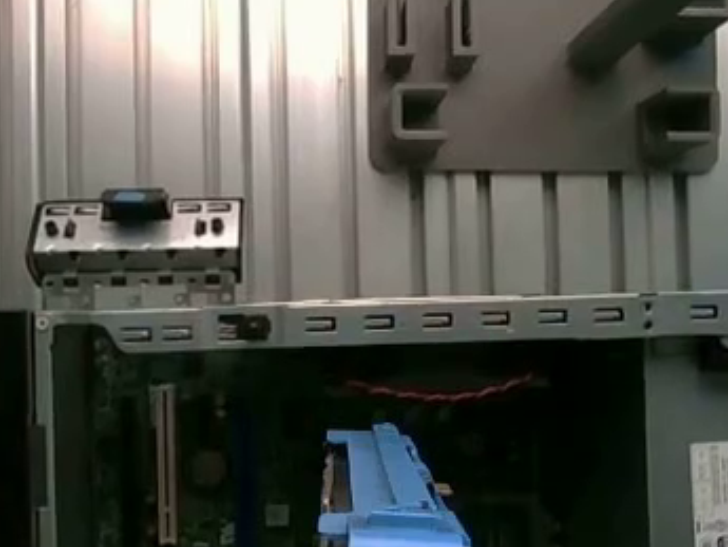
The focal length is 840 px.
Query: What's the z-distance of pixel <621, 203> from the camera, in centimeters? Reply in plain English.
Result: The camera is separated from pixel <621, 203> by 50.4 centimeters.
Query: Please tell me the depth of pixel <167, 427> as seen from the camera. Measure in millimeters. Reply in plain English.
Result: Seen from the camera, pixel <167, 427> lies at a depth of 447 millimeters.
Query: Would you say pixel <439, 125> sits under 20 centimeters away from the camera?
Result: No
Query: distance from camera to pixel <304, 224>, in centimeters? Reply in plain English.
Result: Pixel <304, 224> lies at roughly 48.7 centimeters from the camera.
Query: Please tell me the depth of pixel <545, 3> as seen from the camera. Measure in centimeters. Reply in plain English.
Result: Seen from the camera, pixel <545, 3> lies at a depth of 49.8 centimeters.
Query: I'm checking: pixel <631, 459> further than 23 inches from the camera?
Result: No
